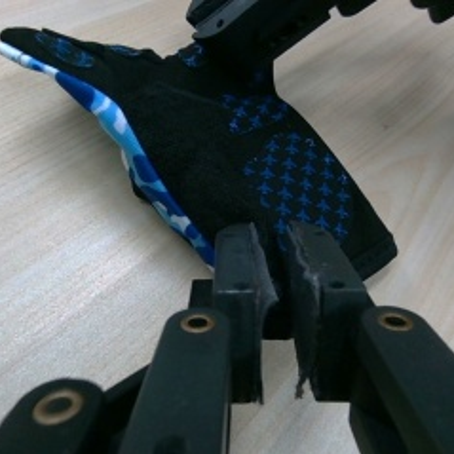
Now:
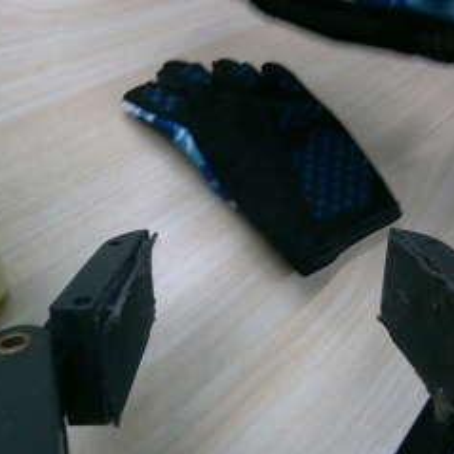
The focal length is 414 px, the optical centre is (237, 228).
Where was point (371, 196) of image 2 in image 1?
[340, 221]
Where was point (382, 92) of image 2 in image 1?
[361, 69]
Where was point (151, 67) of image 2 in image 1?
hidden
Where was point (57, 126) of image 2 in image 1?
out of view
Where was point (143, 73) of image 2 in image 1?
hidden
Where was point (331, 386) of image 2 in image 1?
out of view
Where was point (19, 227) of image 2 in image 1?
out of view
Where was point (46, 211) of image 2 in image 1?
out of view
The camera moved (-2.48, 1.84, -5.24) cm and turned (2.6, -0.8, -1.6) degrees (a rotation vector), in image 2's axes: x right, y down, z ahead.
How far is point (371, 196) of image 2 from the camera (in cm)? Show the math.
Match in image 1: (340, 221)
Lens distortion: small
Corrected for the turn = (340, 221) rotated by (-2.6, 0.8, 1.6) degrees = (346, 243)
Disparity in y = 243 − 196 = 47 px
Pixels from centre = 243 − 228 = 15 px
Depth = (focal length × move down − pixels from centre × move ahead) ÷ disparity = (414 × 1.84 − 15 × (-5.24)) ÷ 47 = (761.76 − (-78.6)) ÷ 47 = 840.36 ÷ 47 = 17.9 cm
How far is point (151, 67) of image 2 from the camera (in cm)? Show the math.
Match in image 1: hidden, so can't triangulate
Estimated depth ≈ 20.5 cm
